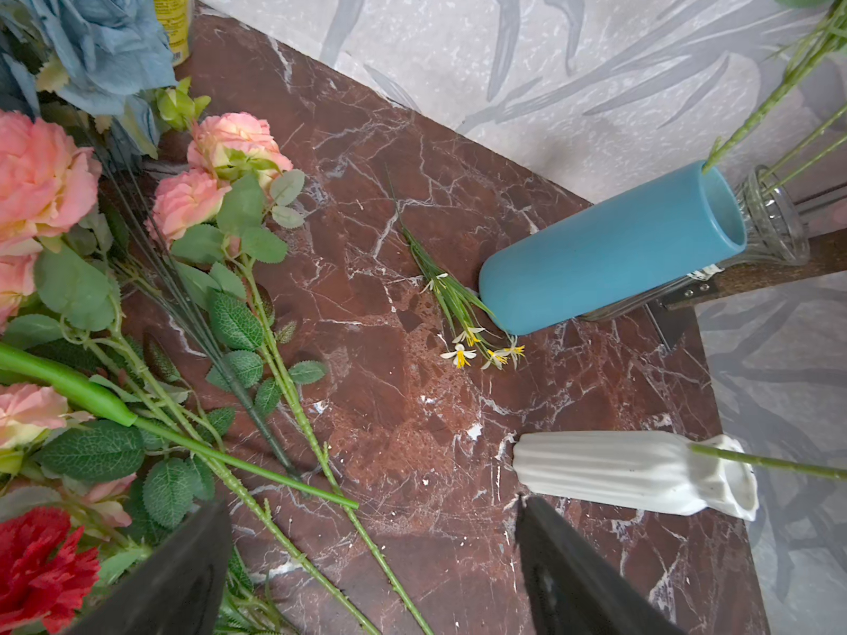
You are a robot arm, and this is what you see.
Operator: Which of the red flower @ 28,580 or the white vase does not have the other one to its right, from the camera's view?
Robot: the white vase
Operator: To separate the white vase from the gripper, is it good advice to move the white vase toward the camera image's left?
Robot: no
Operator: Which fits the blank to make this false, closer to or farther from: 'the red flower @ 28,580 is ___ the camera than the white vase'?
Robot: farther from
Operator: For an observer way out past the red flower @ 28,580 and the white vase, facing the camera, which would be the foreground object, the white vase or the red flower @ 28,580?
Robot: the white vase
